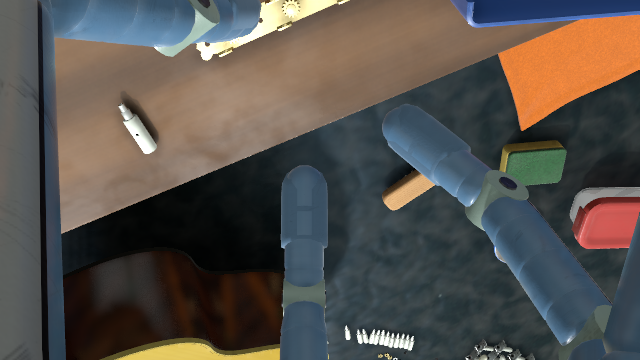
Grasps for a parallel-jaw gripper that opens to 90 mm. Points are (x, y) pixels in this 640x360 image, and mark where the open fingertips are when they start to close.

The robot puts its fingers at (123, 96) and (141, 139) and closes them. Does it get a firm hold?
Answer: No

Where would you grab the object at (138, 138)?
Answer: [[115, 134], [159, 115]]

